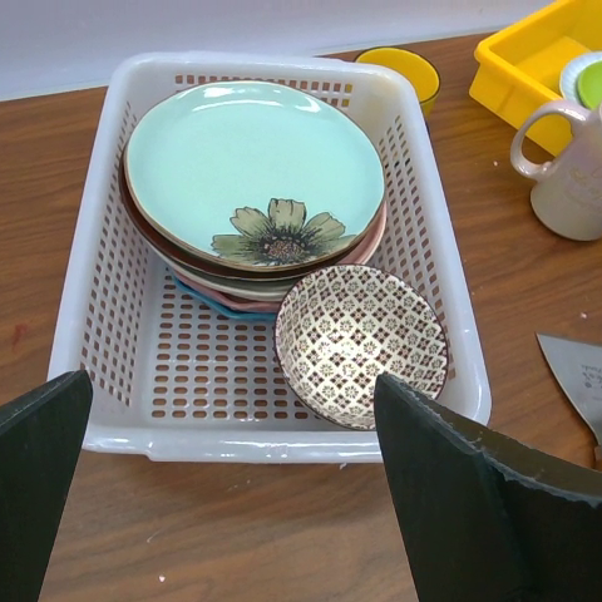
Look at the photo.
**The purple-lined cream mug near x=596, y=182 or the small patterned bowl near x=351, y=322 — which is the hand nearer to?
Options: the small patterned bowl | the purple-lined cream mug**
the small patterned bowl

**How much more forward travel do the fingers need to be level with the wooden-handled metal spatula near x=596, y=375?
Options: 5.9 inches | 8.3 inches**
5.9 inches

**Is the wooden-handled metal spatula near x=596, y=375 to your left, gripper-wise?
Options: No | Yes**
No

